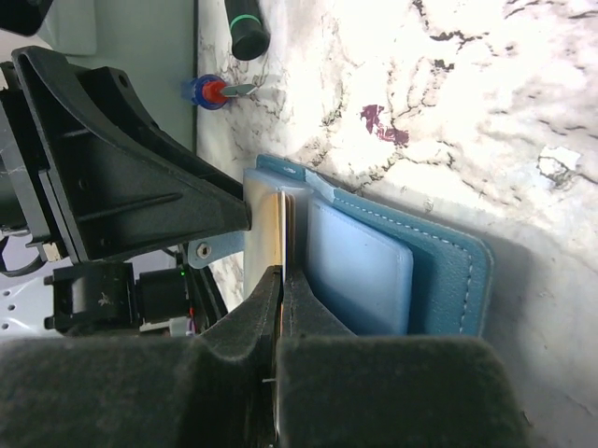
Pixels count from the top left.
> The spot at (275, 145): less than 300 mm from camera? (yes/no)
yes
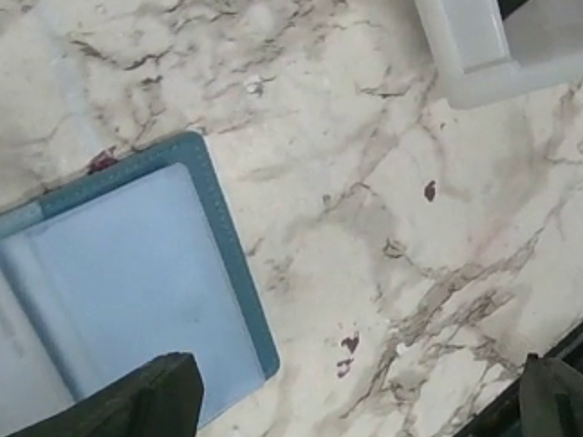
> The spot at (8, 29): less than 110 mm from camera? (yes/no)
no
